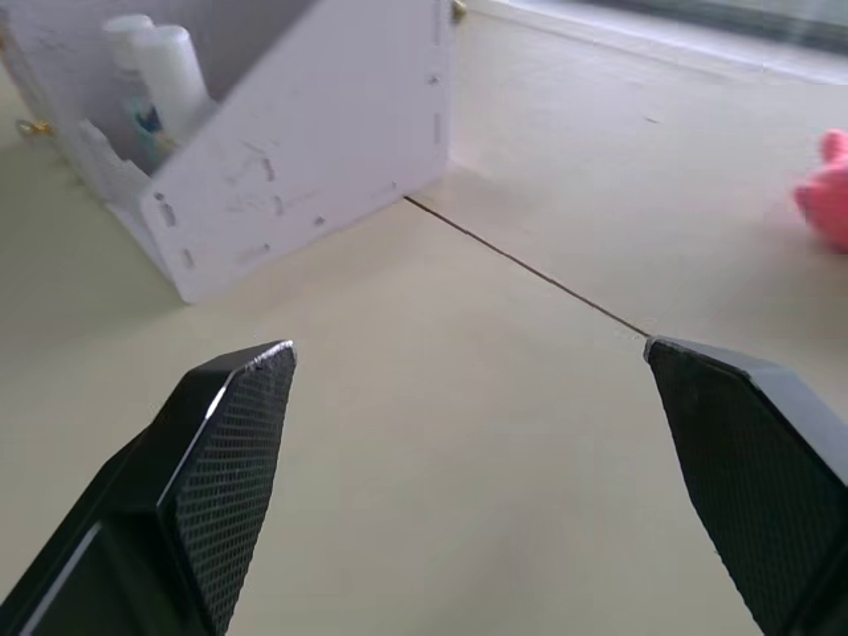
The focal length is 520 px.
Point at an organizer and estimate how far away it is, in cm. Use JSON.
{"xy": [327, 129], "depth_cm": 26.7}
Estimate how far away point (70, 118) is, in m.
0.28
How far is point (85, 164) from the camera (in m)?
0.30
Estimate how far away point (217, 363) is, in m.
0.08
